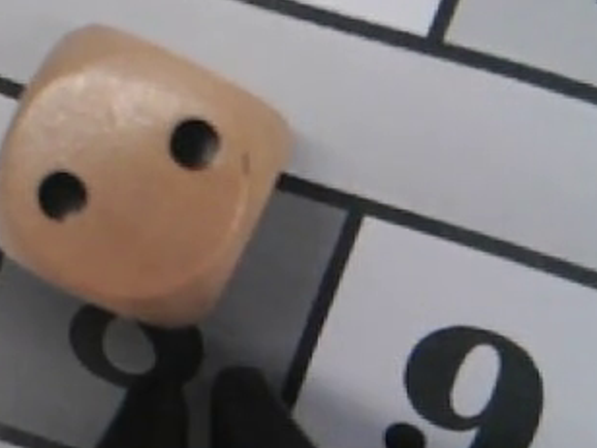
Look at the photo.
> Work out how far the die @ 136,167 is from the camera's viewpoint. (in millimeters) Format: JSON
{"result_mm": 106}
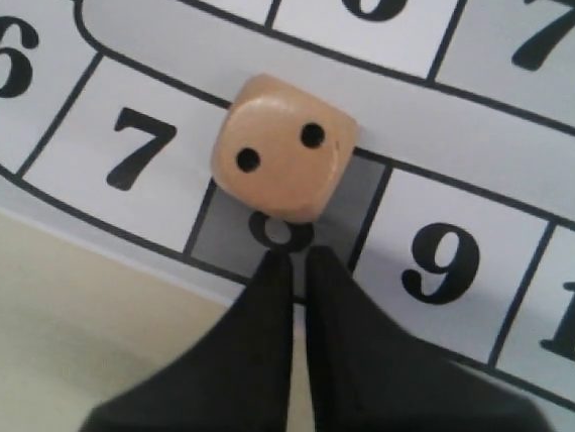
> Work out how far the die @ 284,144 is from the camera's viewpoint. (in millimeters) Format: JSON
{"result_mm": 114}
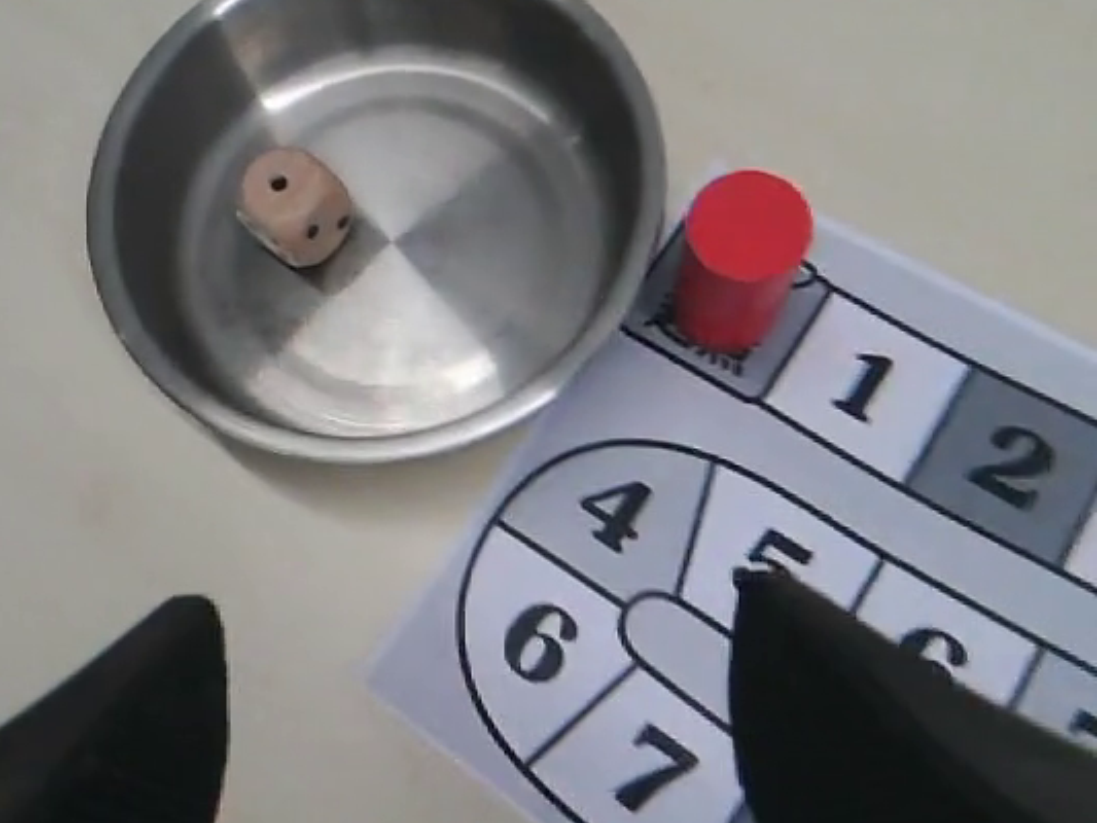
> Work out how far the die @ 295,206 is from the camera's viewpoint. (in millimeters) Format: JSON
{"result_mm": 326}
